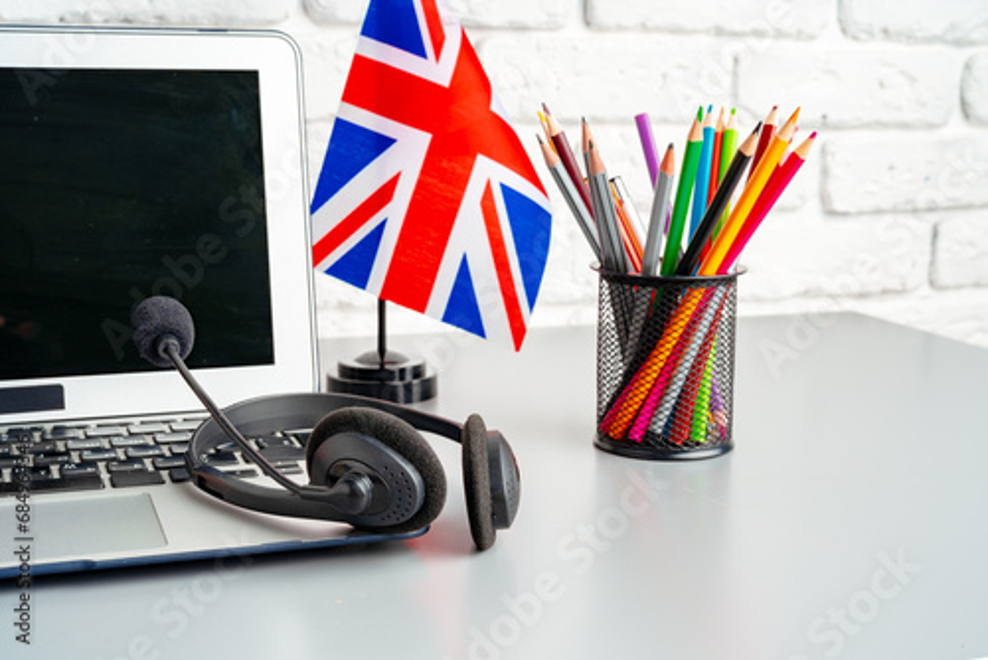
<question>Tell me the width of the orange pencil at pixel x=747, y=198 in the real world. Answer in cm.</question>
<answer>That'd be about 0.7 cm.</answer>
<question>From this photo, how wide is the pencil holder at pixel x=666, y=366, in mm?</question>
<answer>Around 73 mm across.</answer>
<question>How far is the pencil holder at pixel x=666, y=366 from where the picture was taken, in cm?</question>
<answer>Roughly 91.0 cm from the viewpoint.</answer>
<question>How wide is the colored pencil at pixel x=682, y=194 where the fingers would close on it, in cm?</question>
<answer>0.6 cm or so.</answer>
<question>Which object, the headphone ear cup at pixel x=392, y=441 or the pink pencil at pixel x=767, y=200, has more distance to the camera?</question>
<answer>The pink pencil.</answer>
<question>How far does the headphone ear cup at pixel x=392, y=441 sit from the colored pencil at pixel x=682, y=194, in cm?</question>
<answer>Best guess: 24.4 cm.</answer>
